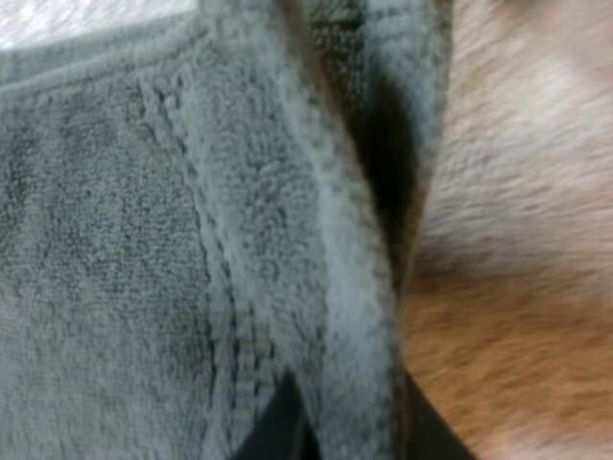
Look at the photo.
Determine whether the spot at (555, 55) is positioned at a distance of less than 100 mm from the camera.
No.
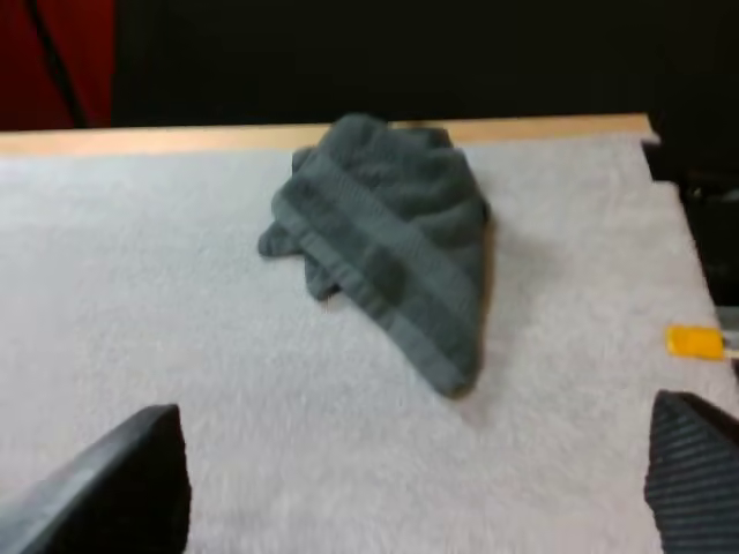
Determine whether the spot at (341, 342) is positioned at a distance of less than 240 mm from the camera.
No.
